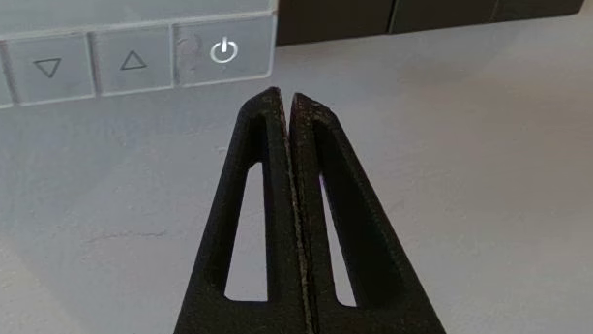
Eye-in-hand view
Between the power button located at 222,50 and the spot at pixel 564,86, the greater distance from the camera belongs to the spot at pixel 564,86.
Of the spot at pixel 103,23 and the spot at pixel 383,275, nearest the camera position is the spot at pixel 383,275.
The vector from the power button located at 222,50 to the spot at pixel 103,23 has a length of 25 millimetres.
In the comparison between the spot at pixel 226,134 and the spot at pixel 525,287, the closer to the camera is the spot at pixel 226,134.
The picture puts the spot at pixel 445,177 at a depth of 214 millimetres.
